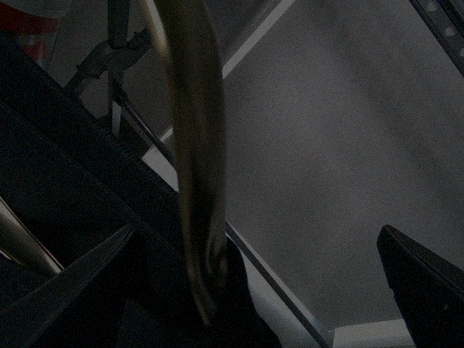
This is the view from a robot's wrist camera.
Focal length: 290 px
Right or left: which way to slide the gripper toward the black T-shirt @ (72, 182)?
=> left
